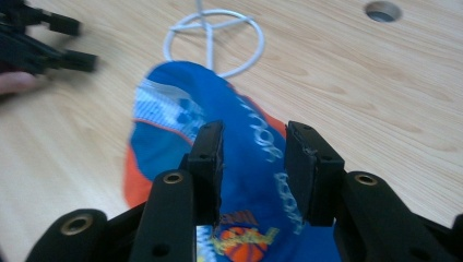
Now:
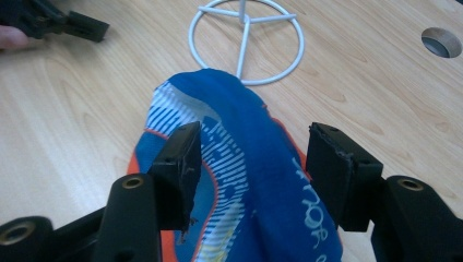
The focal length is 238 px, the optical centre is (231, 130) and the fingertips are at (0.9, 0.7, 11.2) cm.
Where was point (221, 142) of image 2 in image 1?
[197, 119]
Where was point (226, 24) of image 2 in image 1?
[195, 37]
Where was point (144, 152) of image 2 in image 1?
[137, 139]
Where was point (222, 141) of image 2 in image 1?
[198, 119]
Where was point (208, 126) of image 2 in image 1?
[183, 107]
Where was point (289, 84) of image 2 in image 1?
[256, 71]
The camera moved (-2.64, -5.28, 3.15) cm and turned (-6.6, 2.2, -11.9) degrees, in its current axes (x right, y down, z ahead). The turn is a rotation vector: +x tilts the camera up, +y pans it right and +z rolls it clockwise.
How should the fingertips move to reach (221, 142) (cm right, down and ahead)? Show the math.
Same point in image 1: (197, 119)
Lens distortion: small
Corrected for the turn = (197, 119) rotated by (6.6, -2.2, 11.9) degrees = (193, 83)
Shift in y = 83 - 142 = -59 px
Pixels from centre = 83 - 130 = -47 px
Depth = (focal length * move down - pixels from centre * move ahead) / shift = (238 * (-5.28) - (-47) * 3.15) / (-59) = (-1256.64 - (-148.05)) / (-59) = -1108.59 / (-59) = 18.8 cm
Right of the camera = (x - centre x) * depth / focal length = (221 - 231) * 18.8 / 238 = -0.8 cm
Down from the camera = (y - centre y) * depth / focal length = (142 - 130) * 18.8 / 238 = 0.9 cm
Offset = (right, down, depth) - fingertips = (-0.8, 0.9, 18.8) - (0.9, 0.7, 11.2) = (-1.7, 0.2, 7.6) cm
Is that point where the fingertips would close? no
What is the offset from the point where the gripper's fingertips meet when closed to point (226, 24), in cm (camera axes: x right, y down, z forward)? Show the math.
Same point in image 1: (195, 37)
Lens distortion: small
Corrected for the turn = (195, 37) rotated by (6.6, -2.2, 11.9) degrees = (208, -4)
Shift in y = -4 - 24 = -28 px
Pixels from centre = -4 - 130 = -134 px
Depth = (focal length * move down - pixels from centre * move ahead) / shift = (238 * (-5.28) - (-134) * 3.15) / (-28) = (-1256.64 - (-422.1)) / (-28) = -834.54 / (-28) = 29.8 cm
Right of the camera = (x - centre x) * depth / focal length = (226 - 231) * 29.8 / 238 = -0.6 cm
Down from the camera = (y - centre y) * depth / focal length = (24 - 130) * 29.8 / 238 = -13.3 cm
Offset = (right, down, depth) - fingertips = (-0.6, -13.3, 29.8) - (0.9, 0.7, 11.2) = (-1.5, -14.0, 18.6) cm
Is that point where the fingertips would close? no
